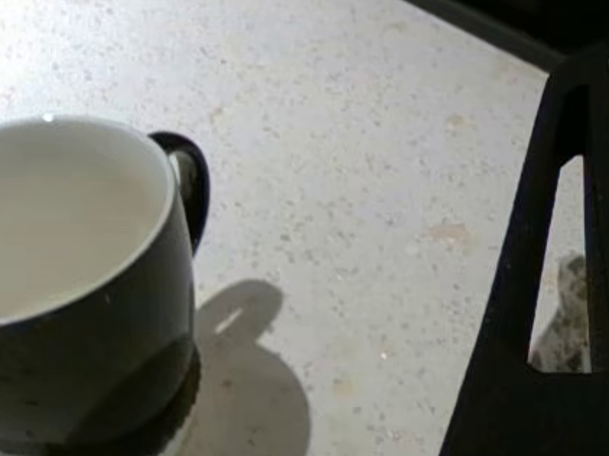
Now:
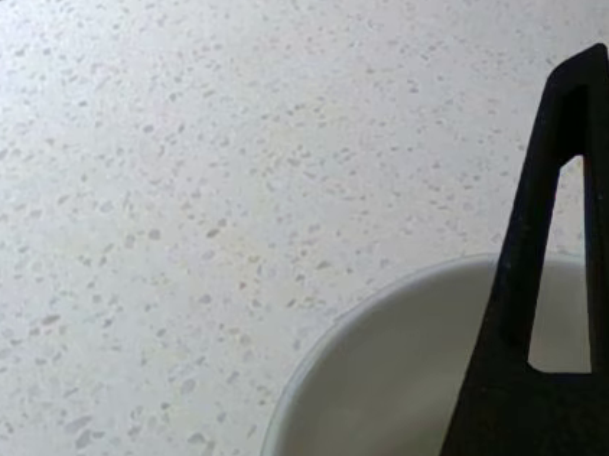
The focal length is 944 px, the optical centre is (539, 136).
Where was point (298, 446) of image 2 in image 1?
out of view
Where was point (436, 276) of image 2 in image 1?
out of view
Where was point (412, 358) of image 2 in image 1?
out of view
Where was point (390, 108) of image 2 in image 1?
[67, 92]
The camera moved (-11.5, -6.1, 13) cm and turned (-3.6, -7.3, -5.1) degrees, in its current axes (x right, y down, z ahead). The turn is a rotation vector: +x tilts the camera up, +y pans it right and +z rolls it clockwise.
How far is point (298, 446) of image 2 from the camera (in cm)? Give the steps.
In image 1: out of view, so can't triangulate
Estimated depth ≈ 16.1 cm
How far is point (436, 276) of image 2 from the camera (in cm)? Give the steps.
In image 1: out of view, so can't triangulate
Estimated depth ≈ 18.5 cm
